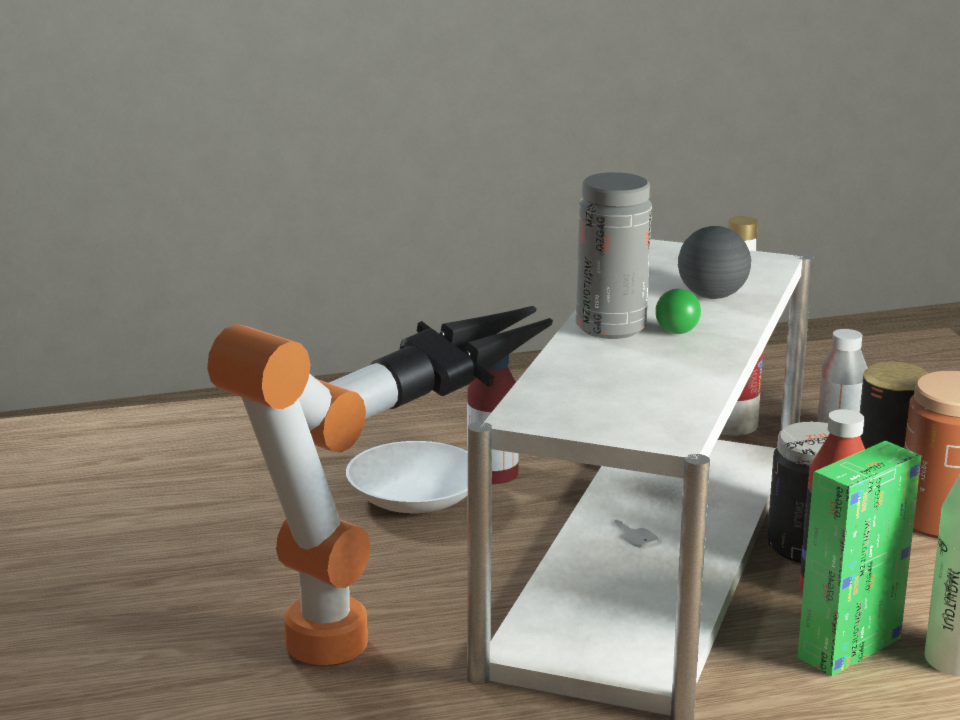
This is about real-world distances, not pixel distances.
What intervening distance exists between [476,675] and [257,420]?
0.929 feet

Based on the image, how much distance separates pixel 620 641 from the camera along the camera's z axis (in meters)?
1.482

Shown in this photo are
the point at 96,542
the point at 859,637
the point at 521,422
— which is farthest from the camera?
the point at 96,542

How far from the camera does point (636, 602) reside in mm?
1541

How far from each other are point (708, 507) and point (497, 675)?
345mm

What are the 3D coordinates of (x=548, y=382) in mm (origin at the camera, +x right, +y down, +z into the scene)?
(56, 18, 1454)

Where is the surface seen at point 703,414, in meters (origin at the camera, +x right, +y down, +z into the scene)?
(0.176, 0.043, 1.397)

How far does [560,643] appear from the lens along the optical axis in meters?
1.479

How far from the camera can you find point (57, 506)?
1739 millimetres

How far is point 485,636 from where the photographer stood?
56.56 inches

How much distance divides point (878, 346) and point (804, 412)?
22.8cm

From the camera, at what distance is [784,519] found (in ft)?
5.353

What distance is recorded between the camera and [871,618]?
4.854ft

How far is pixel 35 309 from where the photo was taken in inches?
155.29

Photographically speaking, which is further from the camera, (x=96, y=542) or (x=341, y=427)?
(x=96, y=542)

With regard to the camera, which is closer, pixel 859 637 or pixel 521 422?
pixel 521 422

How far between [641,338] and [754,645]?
279 millimetres
